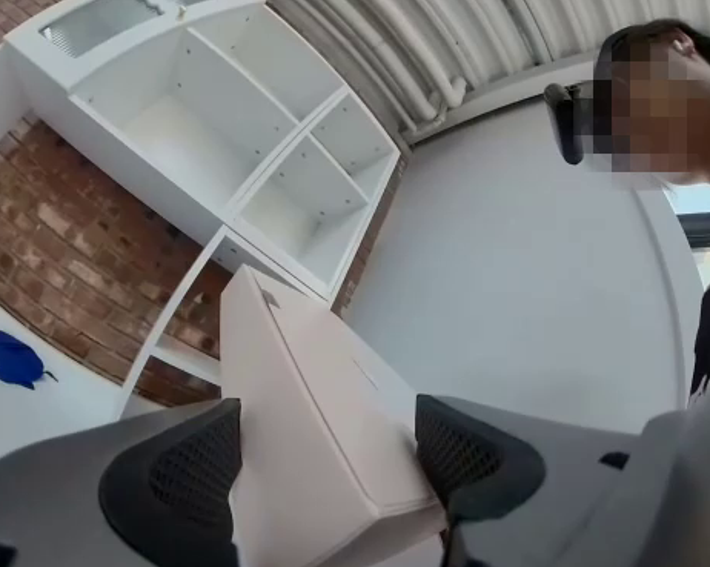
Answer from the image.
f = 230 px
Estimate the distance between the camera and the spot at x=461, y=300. 71.5 cm
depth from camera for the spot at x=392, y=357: 74.9 cm
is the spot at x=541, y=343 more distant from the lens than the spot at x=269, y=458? yep
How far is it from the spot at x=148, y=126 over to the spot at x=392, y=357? 103.4 cm
